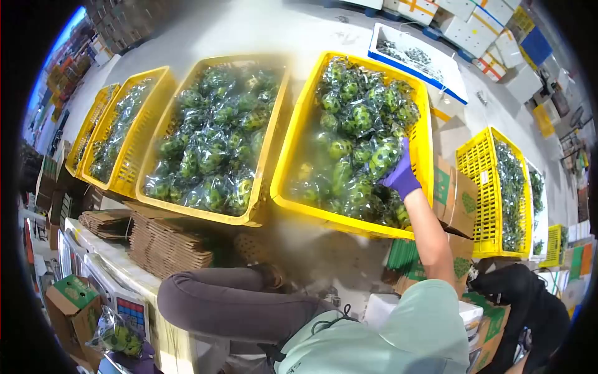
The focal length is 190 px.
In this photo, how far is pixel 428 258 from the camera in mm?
307

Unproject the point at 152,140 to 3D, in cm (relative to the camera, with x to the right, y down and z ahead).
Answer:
(-48.6, -15.5, 42.3)

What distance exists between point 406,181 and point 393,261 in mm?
402

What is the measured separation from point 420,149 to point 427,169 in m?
0.09

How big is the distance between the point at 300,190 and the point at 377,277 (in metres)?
0.49

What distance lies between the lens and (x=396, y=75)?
573 millimetres

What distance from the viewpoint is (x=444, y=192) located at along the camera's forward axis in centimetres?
58.6

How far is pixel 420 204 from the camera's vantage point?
0.35 m

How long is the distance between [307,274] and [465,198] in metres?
0.70

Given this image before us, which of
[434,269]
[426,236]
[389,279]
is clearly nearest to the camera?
[434,269]

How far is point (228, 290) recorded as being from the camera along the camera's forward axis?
1.074 ft

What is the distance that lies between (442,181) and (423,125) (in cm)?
22.6

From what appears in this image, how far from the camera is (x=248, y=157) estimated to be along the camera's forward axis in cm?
51.0

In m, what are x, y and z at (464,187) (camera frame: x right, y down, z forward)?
(0.631, -0.017, 0.604)

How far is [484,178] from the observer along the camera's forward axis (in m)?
0.59

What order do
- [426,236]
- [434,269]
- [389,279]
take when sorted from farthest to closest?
[389,279]
[426,236]
[434,269]

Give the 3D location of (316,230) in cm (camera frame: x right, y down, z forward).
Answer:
(2.0, 14.7, 70.4)

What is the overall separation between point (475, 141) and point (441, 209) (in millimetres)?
492

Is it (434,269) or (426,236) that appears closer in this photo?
(434,269)

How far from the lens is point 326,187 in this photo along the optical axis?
0.52 metres

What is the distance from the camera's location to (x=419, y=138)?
1.772 feet

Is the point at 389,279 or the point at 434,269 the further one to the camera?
the point at 389,279
